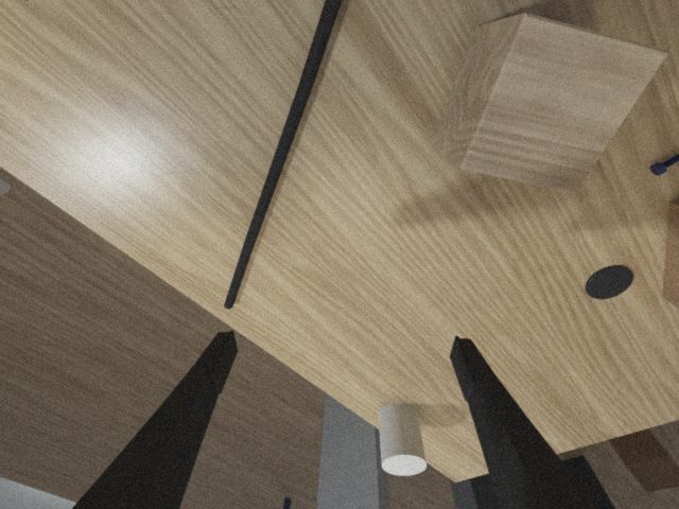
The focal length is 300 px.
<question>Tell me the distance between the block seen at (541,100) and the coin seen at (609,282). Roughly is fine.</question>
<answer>0.14 m</answer>
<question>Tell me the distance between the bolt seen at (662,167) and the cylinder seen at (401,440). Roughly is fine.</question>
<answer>0.23 m</answer>
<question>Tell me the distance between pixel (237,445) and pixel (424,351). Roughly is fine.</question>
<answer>2.57 m</answer>
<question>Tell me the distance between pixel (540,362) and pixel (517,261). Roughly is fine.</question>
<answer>0.10 m</answer>
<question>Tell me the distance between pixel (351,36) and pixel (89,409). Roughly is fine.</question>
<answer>2.83 m</answer>
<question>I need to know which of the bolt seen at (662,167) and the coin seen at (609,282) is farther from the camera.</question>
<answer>the coin</answer>
